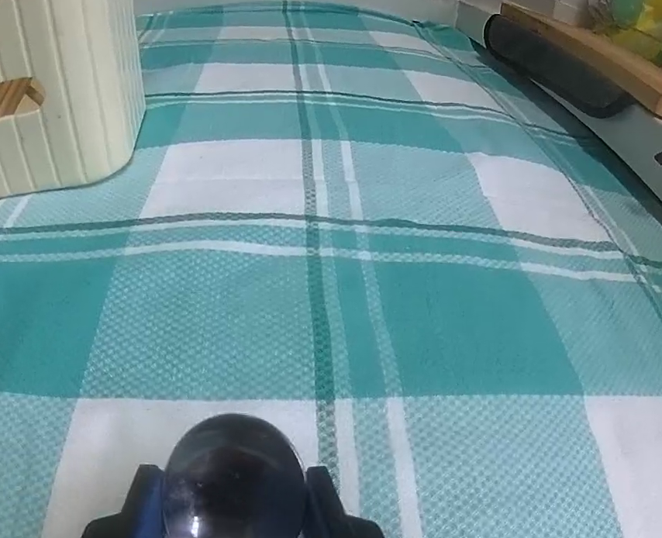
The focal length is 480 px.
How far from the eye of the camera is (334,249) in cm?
19.6

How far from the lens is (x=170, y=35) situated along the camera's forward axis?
0.473 metres

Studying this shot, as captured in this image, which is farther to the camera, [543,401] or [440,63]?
[440,63]

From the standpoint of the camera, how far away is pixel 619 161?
343 mm

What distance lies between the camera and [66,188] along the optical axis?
8.64 inches

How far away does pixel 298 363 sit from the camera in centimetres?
15.0

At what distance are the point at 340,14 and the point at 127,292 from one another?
0.553 m

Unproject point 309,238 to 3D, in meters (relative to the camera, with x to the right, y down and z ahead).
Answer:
(-0.009, -0.013, 0.201)

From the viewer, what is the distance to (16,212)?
20.0 centimetres

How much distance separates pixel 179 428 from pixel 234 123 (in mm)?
209

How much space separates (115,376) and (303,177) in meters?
0.140

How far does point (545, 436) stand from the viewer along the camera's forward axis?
13.9cm

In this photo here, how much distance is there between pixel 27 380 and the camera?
0.129m

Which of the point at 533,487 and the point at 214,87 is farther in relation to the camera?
the point at 214,87

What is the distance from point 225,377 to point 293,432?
0.093 ft

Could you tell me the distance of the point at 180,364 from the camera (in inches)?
5.66

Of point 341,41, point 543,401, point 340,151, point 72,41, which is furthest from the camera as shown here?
point 341,41

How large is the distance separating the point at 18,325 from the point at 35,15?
0.136m

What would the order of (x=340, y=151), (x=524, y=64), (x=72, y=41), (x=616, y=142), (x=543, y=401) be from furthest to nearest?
1. (x=524, y=64)
2. (x=616, y=142)
3. (x=340, y=151)
4. (x=72, y=41)
5. (x=543, y=401)

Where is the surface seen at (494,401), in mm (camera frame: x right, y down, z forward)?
(56, 41, 148)

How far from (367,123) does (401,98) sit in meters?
0.071

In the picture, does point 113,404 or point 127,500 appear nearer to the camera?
point 127,500

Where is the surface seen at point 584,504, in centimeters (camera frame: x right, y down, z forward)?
(8.4, 6.7, 12.2)
